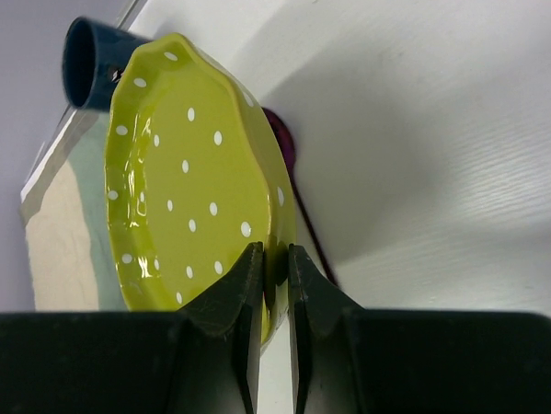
(1) I need the actual distance from the spot at (522, 253) to the spot at (486, 201), not the on-screen one. No need to be exact.
Solution: about 3 cm
(2) 40 cm — is the spot at (512, 301) closer than that to the camera?
Solution: yes
(3) i need the depth for the spot at (24, 155)
No need to be exact.
Solution: about 74 cm
(4) Tell me which of the spot at (486, 201) and the spot at (282, 88) is more distant from the lens.
Solution: the spot at (282, 88)
(5) The spot at (426, 288) — depth? No need to be exact.
Solution: about 22 cm
